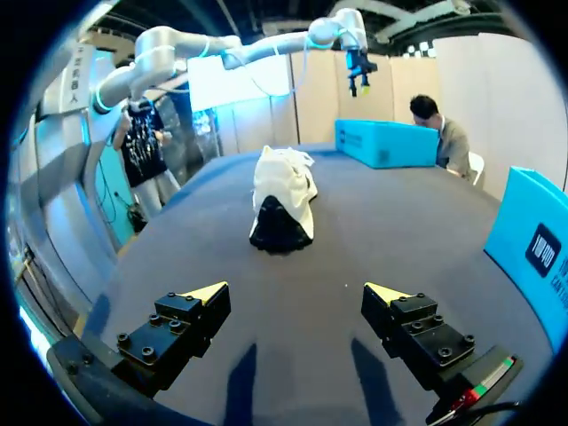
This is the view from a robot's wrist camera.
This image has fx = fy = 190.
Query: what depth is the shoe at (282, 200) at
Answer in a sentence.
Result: The distance between the lens and the shoe at (282, 200) is 0.22 metres.
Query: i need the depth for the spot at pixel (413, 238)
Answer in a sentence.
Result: Along the camera's viewing axis, the spot at pixel (413, 238) is 0.24 metres out.
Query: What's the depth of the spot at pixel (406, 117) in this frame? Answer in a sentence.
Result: The distance between the lens and the spot at pixel (406, 117) is 1.95 metres.
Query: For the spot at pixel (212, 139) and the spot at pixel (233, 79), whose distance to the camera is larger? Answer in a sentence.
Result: Of the spot at pixel (212, 139) and the spot at pixel (233, 79), the one with the larger depth is the spot at pixel (212, 139).
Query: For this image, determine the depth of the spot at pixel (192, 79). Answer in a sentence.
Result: Seen from the camera, the spot at pixel (192, 79) lies at a depth of 1.33 metres.
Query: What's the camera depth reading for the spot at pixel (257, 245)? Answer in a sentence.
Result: From the lens, the spot at pixel (257, 245) is about 0.26 metres away.
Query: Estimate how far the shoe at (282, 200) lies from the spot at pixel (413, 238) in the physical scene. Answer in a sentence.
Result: The distance separating the spot at pixel (413, 238) and the shoe at (282, 200) is roughly 0.20 metres.
